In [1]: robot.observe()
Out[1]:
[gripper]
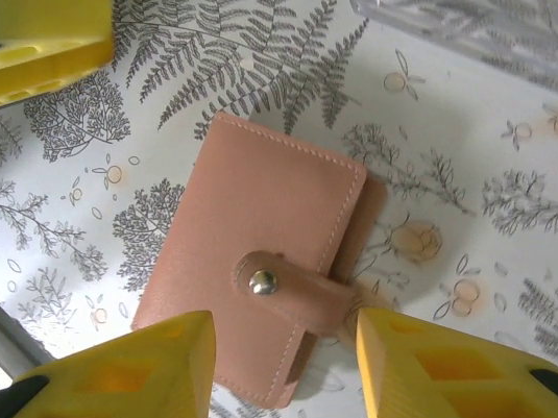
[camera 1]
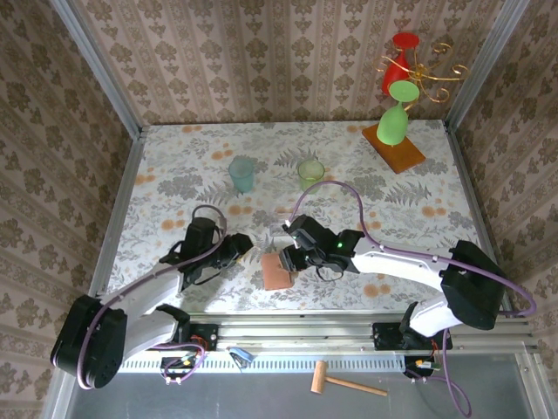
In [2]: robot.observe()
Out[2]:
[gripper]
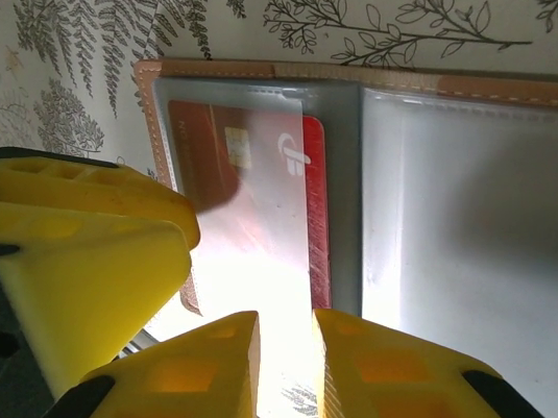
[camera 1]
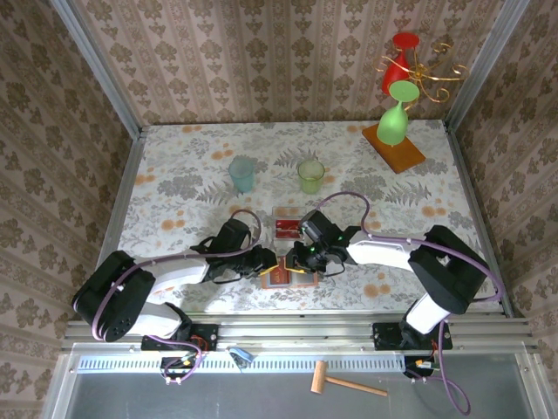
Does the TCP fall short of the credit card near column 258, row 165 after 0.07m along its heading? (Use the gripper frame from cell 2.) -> no
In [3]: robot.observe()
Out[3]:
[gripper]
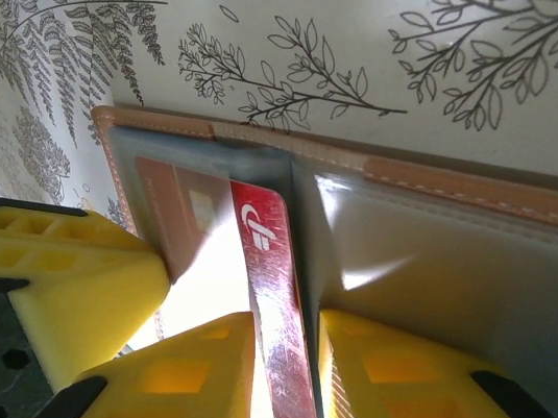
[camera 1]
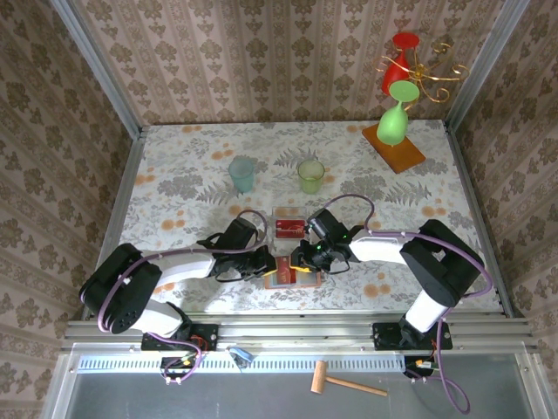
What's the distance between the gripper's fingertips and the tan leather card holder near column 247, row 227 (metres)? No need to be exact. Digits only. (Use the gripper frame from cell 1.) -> 0.07
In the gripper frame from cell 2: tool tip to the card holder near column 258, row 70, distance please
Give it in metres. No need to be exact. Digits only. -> 0.07
